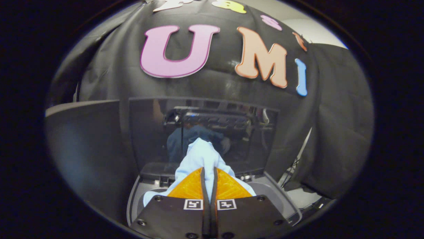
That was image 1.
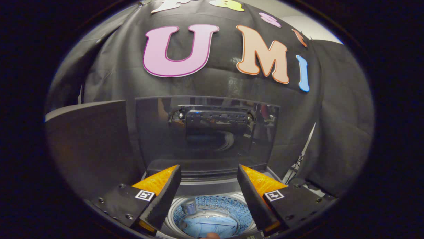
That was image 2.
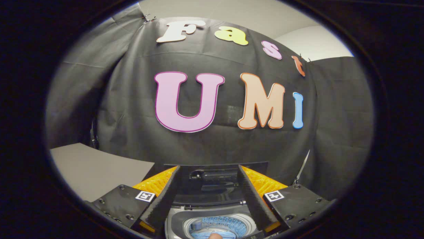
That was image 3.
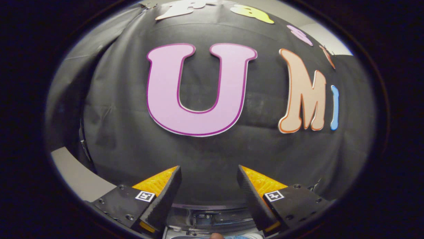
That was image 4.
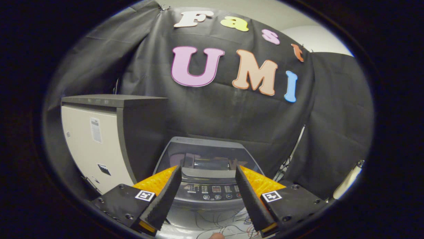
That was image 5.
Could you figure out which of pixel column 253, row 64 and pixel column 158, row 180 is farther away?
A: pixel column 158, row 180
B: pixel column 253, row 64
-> B
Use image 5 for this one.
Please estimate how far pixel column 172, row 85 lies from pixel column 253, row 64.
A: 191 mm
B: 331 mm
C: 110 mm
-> B
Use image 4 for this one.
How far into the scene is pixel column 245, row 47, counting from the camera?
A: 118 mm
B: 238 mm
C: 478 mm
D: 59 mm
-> B
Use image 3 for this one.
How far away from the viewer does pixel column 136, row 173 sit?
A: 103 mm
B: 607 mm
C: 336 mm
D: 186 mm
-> D
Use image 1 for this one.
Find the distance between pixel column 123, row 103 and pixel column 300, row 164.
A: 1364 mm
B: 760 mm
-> A
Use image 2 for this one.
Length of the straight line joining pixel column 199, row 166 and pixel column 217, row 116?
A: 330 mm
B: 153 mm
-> B
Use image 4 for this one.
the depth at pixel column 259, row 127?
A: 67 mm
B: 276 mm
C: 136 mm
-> B
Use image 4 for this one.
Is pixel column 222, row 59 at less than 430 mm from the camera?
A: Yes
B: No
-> A
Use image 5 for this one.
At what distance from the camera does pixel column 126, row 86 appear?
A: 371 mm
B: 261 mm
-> A
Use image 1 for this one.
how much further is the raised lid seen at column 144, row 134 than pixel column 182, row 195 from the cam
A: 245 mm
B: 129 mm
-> B
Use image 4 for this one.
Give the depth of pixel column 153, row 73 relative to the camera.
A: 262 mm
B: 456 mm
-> A
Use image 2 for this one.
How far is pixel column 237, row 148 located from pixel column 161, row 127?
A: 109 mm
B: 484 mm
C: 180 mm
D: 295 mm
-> C
